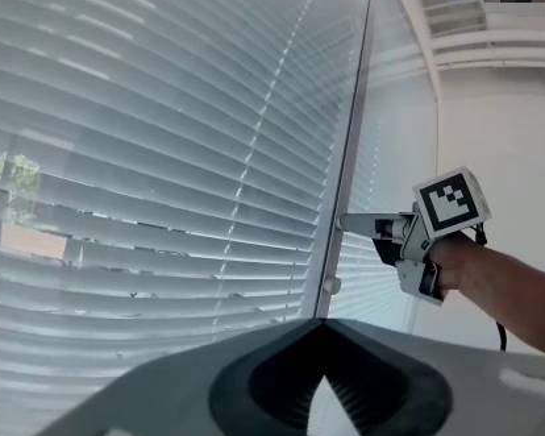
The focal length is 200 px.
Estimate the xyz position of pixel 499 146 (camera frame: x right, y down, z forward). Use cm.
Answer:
(161.9, -55.1, 81.7)

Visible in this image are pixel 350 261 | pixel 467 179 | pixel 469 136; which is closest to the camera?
pixel 467 179

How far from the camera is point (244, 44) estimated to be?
0.709ft

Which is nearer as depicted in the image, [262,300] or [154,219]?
[154,219]

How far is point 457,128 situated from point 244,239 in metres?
1.81

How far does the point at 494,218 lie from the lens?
0.79m

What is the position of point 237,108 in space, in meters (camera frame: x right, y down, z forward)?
(-0.046, -0.131, 0.229)

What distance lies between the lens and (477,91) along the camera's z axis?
3.184 ft

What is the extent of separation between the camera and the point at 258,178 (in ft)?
0.84

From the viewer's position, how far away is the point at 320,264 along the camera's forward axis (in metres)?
0.33

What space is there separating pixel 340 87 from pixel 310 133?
0.480 ft

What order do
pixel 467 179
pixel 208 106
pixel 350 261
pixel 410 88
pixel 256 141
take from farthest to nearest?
pixel 410 88 > pixel 350 261 > pixel 256 141 > pixel 208 106 > pixel 467 179

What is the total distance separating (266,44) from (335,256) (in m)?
0.35

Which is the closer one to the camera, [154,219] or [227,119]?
[154,219]

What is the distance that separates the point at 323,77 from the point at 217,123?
0.743 ft

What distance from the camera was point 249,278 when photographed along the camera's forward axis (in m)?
0.26

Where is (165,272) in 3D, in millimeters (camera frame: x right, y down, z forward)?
(-112, 54, 199)

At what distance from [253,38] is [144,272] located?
0.31 metres

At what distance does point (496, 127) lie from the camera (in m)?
0.84

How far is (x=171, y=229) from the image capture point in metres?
0.20

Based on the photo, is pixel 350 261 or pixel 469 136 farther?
pixel 469 136

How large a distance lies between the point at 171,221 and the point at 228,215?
0.208 feet

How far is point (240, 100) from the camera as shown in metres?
0.23
